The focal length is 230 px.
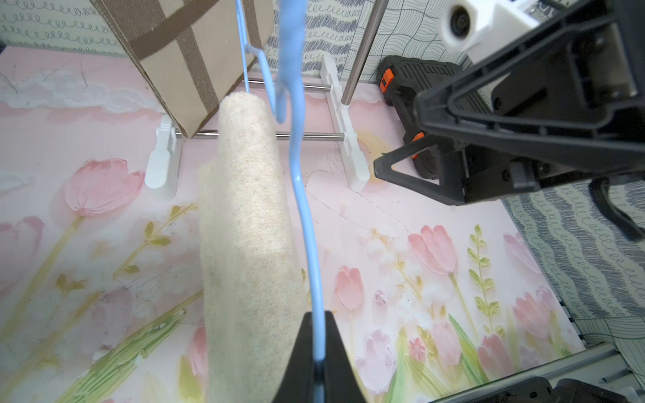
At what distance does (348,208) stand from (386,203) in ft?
0.305

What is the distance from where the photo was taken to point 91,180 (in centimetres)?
38.3

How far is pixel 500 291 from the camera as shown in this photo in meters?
0.455

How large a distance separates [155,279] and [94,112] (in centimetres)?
35.8

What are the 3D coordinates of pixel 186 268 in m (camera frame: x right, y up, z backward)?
(-0.203, -0.103, -0.347)

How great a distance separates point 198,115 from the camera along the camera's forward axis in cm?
38.3

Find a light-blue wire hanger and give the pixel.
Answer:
(303, 216)

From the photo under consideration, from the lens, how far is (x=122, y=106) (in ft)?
1.531

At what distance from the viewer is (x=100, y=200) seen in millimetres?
371

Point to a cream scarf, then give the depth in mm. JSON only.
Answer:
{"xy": [248, 244], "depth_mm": 160}

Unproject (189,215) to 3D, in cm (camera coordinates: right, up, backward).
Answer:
(-22.2, -3.0, -38.9)

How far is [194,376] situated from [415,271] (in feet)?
1.264

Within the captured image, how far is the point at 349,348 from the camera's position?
35.0 cm

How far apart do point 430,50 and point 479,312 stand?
673 mm

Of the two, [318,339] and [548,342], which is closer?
[318,339]

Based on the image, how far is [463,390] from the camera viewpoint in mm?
357

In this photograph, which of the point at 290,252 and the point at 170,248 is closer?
the point at 290,252

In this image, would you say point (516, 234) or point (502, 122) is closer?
point (502, 122)

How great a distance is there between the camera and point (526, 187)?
0.466 ft
